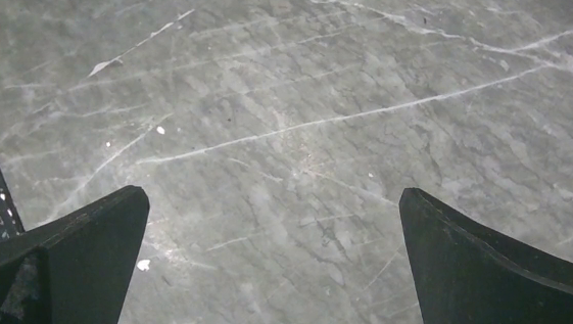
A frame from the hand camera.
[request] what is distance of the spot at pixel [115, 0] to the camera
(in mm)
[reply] Roughly 404 millimetres.
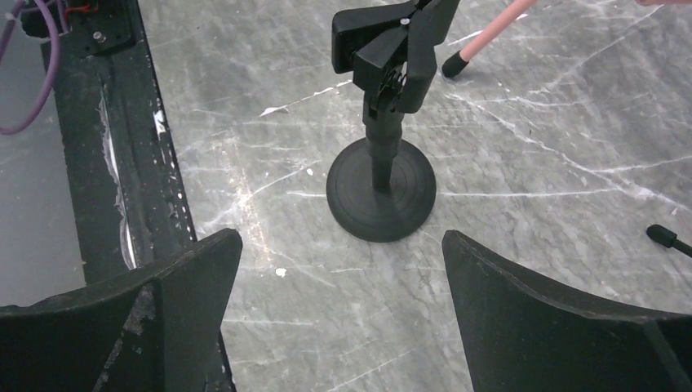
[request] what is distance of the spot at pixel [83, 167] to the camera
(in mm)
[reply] Roughly 390 millimetres.
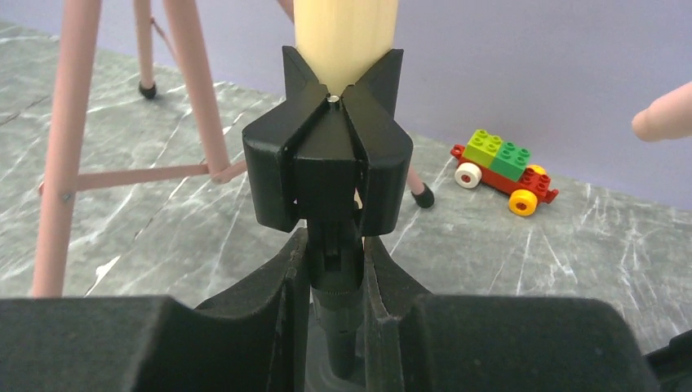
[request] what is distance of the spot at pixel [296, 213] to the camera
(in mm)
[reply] Roughly 96 millimetres.
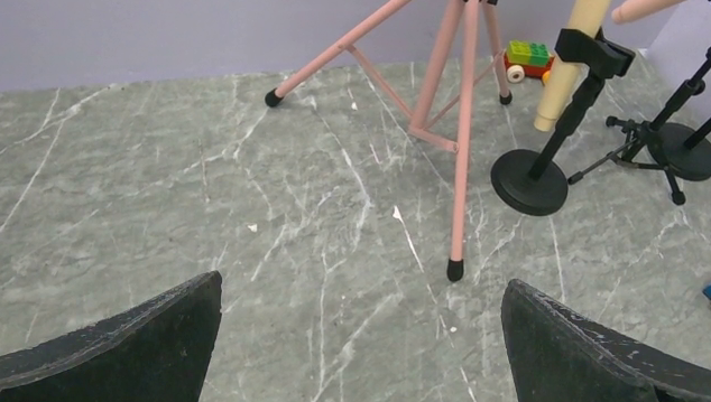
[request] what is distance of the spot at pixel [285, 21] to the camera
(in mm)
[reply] Roughly 691 millimetres.
